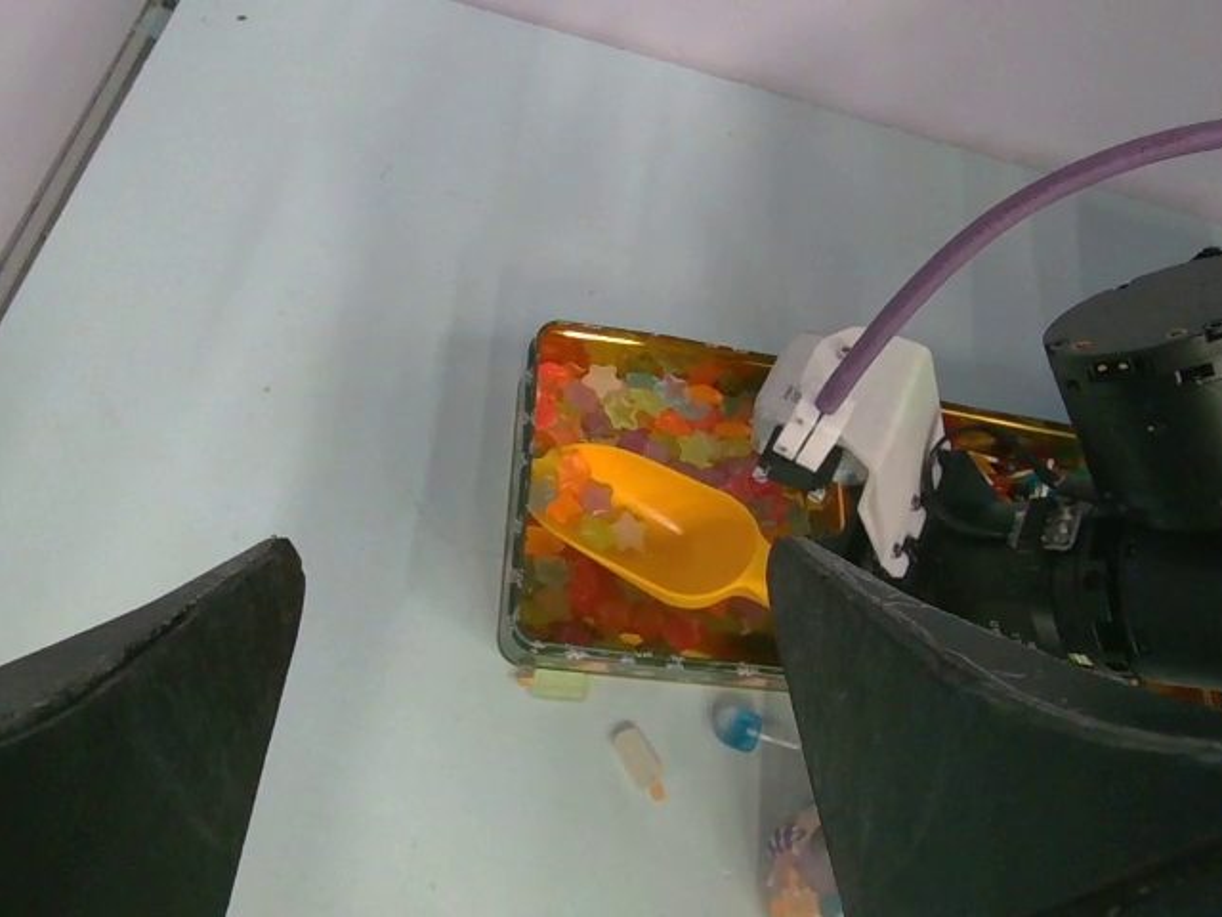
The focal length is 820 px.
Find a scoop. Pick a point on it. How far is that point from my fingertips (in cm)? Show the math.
Where the fingertips would meet: at (525, 558), depth ~ 14.9 cm
Scoop: at (697, 564), depth ~ 38.5 cm
Forward = object depth - fingertip depth = 38.5 - 14.9 = 23.6 cm
Right of the fingertips ~ 7.7 cm
Down from the fingertips ~ 3.1 cm
Distance = sqrt(forward**2 + right**2 + down**2) = sqrt(23.6**2 + 7.7**2 + 3.1**2) = 25.0 cm
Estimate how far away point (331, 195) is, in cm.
50.2
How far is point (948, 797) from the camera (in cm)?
8.3
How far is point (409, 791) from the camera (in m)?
0.38
